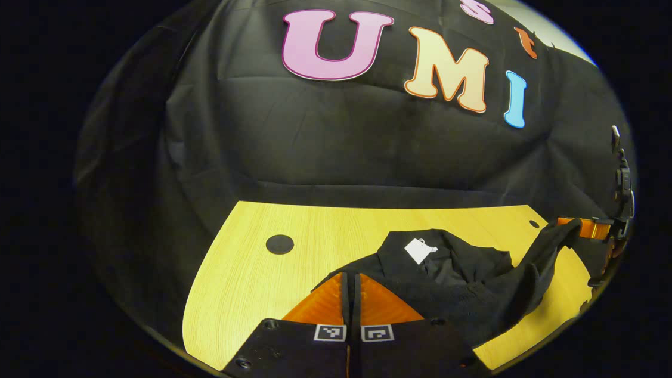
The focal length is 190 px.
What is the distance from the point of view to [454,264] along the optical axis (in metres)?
0.269

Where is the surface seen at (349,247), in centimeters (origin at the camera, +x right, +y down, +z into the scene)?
(2.2, 12.0, 32.4)

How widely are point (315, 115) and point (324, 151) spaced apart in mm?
120

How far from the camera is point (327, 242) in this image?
33.2 cm

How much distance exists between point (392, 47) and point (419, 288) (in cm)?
62.0

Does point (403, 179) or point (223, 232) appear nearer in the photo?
point (223, 232)

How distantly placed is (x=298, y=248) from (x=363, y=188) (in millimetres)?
350

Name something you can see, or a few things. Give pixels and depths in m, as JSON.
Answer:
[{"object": "white tag", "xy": [420, 250], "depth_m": 0.310}, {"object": "yellow wooden table", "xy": [252, 266], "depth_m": 0.259}, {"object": "black cloth wall", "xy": [353, 147], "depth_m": 0.524}, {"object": "black garment", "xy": [449, 276], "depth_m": 0.251}]

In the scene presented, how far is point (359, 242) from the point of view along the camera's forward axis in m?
0.338

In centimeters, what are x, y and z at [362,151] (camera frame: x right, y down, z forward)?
(7.5, -12.4, 53.1)

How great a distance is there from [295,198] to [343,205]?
16.3 centimetres

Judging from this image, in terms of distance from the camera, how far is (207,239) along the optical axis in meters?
0.606

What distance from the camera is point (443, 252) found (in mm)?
301

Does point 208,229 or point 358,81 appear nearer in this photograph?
point 358,81

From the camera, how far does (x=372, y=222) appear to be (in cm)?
40.0

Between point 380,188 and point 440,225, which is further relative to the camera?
point 380,188

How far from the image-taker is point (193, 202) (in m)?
0.528

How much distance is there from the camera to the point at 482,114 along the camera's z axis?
0.453 meters
